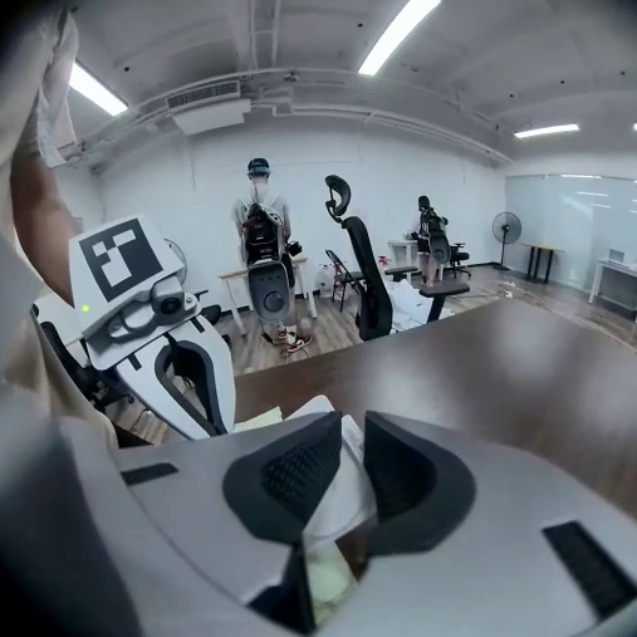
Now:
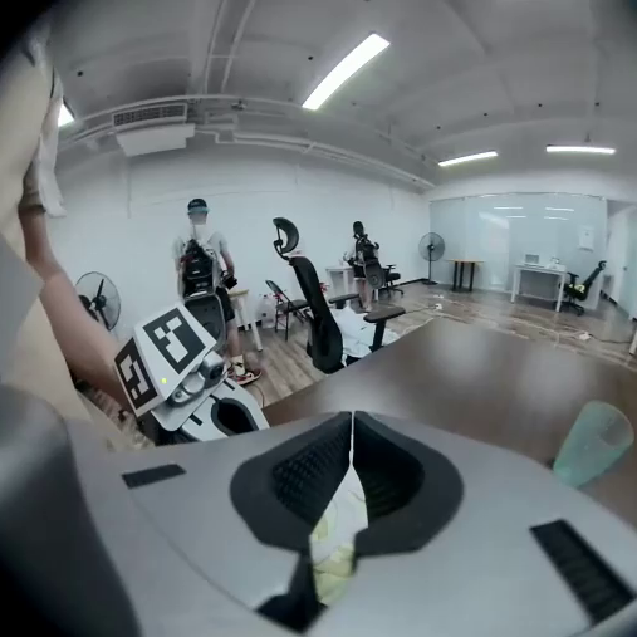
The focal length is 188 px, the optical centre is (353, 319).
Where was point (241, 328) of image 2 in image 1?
[300, 296]
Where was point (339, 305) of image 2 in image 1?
[397, 278]
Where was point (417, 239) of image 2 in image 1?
[491, 218]
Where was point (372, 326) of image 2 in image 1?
[428, 302]
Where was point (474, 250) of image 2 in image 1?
[553, 237]
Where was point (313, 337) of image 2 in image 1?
[363, 308]
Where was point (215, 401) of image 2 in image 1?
[175, 340]
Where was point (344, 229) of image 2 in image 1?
[410, 205]
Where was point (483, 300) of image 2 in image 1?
[558, 295]
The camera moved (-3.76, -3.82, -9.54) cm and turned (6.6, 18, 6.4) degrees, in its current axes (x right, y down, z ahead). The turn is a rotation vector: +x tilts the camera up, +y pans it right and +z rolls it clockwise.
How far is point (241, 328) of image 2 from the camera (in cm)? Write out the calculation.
In image 1: (300, 296)
Lens distortion: too large to triangulate
Depth by eye ≈ 282.2 cm
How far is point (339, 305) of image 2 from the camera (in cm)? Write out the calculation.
In image 1: (397, 278)
Lens distortion: small
With the camera's turn undone = (397, 278) rotated by (-6.6, -18, -6.4) degrees = (333, 300)
Shift in x = 333 − 339 = -6 px, too small to triangulate
Depth by eye ≈ 153.2 cm
